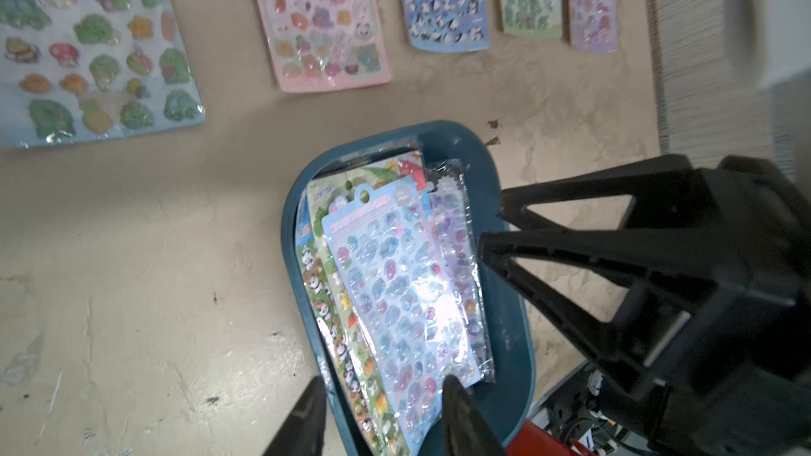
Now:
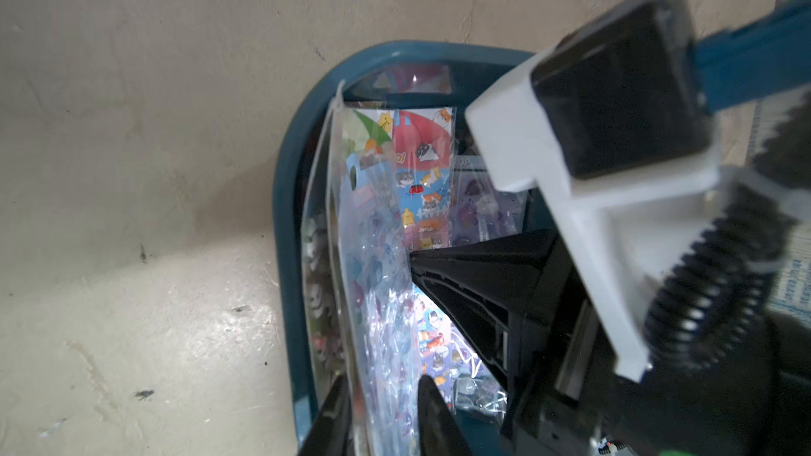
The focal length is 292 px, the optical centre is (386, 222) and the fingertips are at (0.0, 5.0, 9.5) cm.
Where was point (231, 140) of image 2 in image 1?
[269, 220]
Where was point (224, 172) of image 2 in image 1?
[265, 241]
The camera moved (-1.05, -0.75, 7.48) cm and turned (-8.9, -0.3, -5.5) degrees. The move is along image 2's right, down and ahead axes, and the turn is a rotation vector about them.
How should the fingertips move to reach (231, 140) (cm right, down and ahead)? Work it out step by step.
In image 1: (269, 220)
Lens distortion: small
Corrected for the turn = (269, 220) rotated by (8.9, 0.3, 5.5) degrees = (272, 163)
Parallax in x = 272 - 231 = 41 px
Pixels from centre = 272 - 386 = -114 px
Depth = (focal length · move right - pixels from centre · move ahead) / parallax = (292 · (-1.05) - (-114) · 7.48) / 41 = (-306.6 - (-852.72)) / 41 = 546.12 / 41 = 13.3 cm
Right of the camera ≈ -7.0 cm
Down from the camera ≈ -3.5 cm
From the fingertips = (right, down, depth) - fingertips = (-7.0, -3.5, 13.3) - (0.0, 5.0, 9.5) = (-7.0, -8.5, 3.8) cm
If I closed now, would that point be between the fingertips? no
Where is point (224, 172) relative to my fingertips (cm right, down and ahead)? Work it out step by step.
In image 1: (265, 241)
Lens distortion: small
Corrected for the turn = (265, 241) rotated by (8.9, 0.3, 5.5) degrees = (267, 184)
Parallax in x = 267 - 224 = 43 px
Pixels from centre = 267 - 386 = -119 px
Depth = (focal length · move right - pixels from centre · move ahead) / parallax = (292 · (-1.05) - (-119) · 7.48) / 43 = (-306.6 - (-890.12)) / 43 = 583.52 / 43 = 13.6 cm
Right of the camera = (x - centre x) · depth / focal length = (224 - 386) · 13.6 / 292 = -7.5 cm
Down from the camera = (y - centre y) · depth / focal length = (172 - 222) · 13.6 / 292 = -2.3 cm
From the fingertips = (right, down, depth) - fingertips = (-7.5, -2.3, 13.6) - (0.0, 5.0, 9.5) = (-7.5, -7.3, 4.1) cm
If I closed now, would that point be between the fingertips? no
